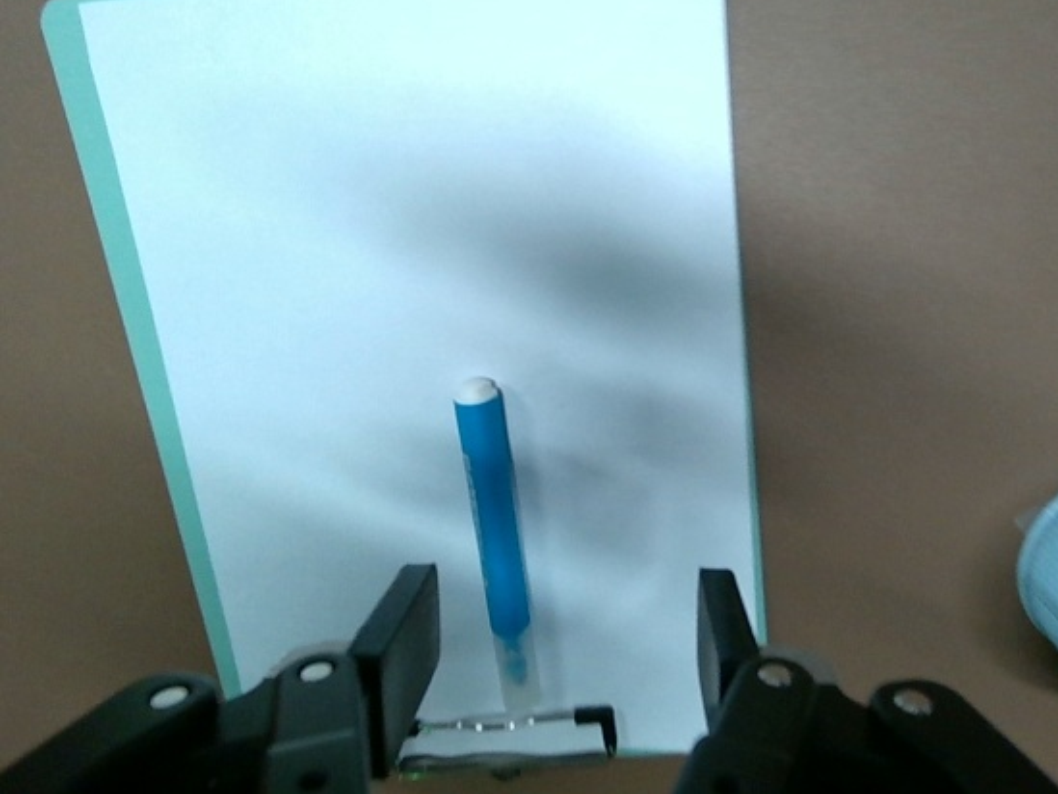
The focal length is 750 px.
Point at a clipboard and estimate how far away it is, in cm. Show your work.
Location: (290, 182)
Edge pixels: (146, 403), (742, 327)
Apparent span = sqrt((742 - 146)^2 + (403 - 327)^2) = 601 px
Real span: about 22.1 cm
Depth = focal length * real span / apparent span = 750 * 22.1 / 601 = 27.6 cm
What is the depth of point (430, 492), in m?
0.280
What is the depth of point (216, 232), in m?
0.259
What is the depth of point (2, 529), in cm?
28.9
